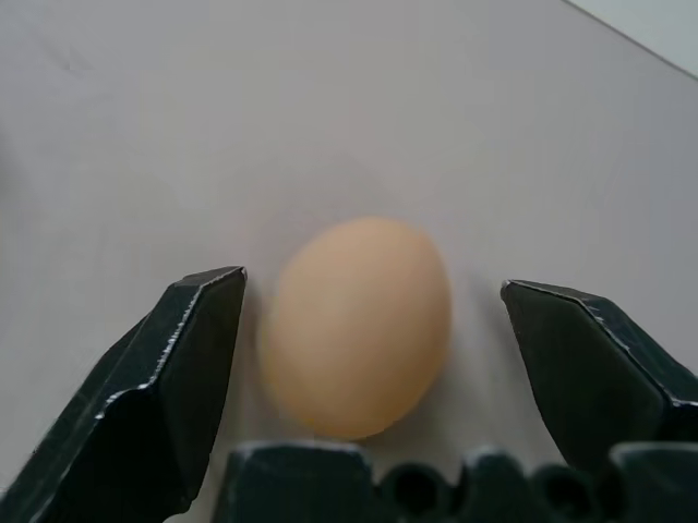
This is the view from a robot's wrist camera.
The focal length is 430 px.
Q: How far into the scene is the point at 163,300, counting from the camera?
[1] 71 mm
[2] 124 mm
A: 1
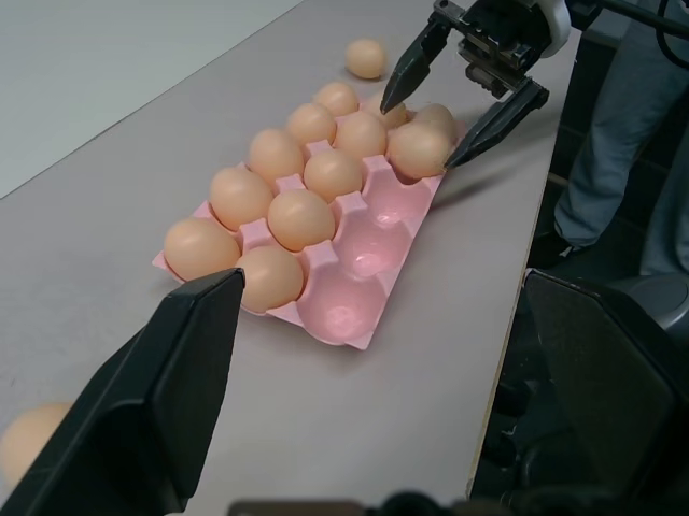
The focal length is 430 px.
Q: How far into the scene is the point at 52,267, counting from the camera?
[1] 96 mm
[2] 164 mm
[3] 57 mm
[4] 279 mm
A: 4
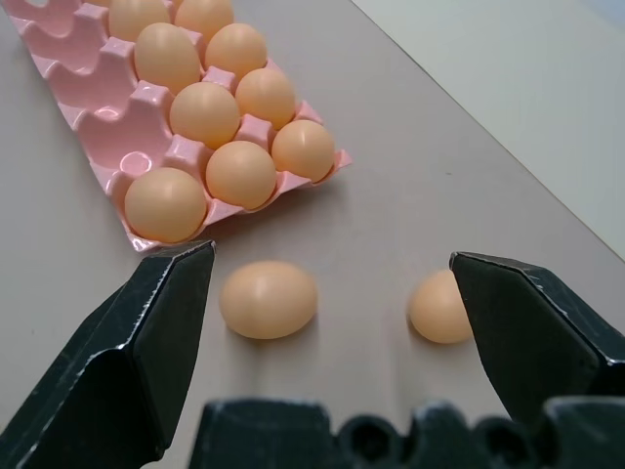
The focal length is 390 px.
Q: How far into the scene is the point at 408,322, counting from the camera?
[1] 434 mm
[2] 107 mm
[3] 215 mm
A: 3
